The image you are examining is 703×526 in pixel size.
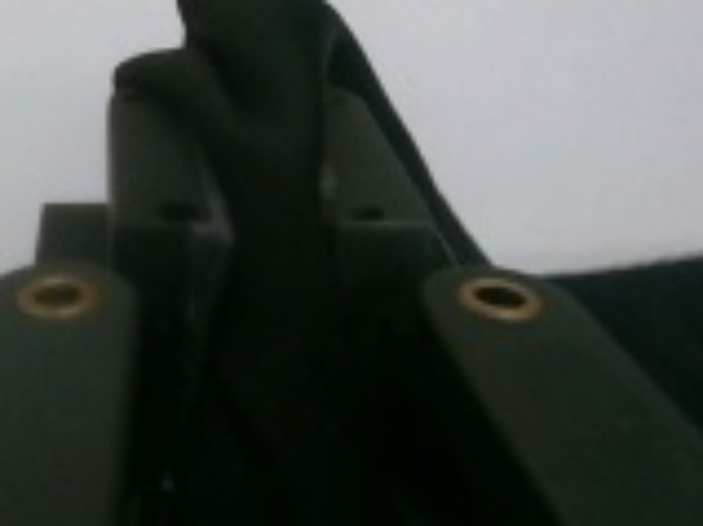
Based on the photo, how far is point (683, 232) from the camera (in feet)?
0.88

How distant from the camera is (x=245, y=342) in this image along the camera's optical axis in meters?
0.09

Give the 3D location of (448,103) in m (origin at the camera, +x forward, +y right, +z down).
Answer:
(0.269, 0.025, -0.043)

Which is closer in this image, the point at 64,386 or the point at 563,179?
the point at 64,386

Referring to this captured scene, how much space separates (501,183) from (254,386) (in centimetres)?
18.2

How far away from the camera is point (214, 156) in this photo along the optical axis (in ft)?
0.32

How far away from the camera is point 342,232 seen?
0.09 m

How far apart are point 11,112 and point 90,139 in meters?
0.02

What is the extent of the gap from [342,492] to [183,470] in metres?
0.01

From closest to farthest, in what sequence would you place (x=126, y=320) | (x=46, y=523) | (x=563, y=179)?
(x=46, y=523) < (x=126, y=320) < (x=563, y=179)

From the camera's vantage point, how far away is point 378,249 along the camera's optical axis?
9.1 centimetres

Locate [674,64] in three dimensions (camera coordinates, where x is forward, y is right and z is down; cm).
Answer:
(30.2, 9.1, -5.8)

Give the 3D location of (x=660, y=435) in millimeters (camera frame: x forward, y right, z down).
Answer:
(70, 20, 12)

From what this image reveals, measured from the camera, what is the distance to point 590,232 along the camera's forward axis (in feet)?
0.85

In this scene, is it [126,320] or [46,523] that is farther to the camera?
[126,320]

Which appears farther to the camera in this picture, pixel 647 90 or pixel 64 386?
pixel 647 90

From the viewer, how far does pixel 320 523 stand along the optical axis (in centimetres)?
8.2

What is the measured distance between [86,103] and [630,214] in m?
0.14

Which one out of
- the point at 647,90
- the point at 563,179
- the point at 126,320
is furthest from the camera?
the point at 647,90

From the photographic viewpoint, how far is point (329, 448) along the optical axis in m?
0.08

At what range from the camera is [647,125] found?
28.5 centimetres

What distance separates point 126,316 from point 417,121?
19.4 cm

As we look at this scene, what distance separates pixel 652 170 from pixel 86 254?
8.46 inches
